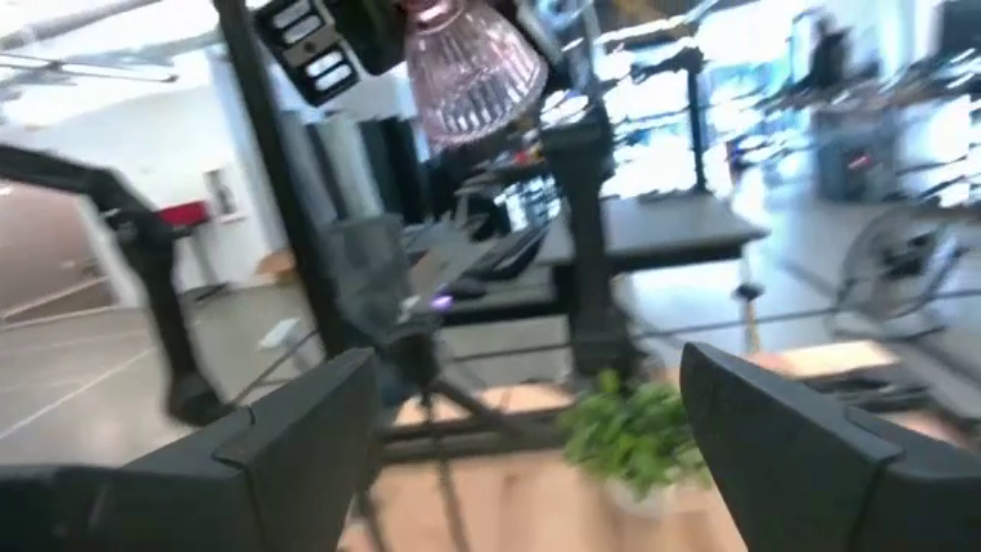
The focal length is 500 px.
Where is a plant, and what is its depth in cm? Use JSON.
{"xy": [632, 445], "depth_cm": 47.5}
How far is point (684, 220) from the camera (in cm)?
111.6
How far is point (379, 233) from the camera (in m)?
2.150
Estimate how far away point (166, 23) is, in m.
4.109
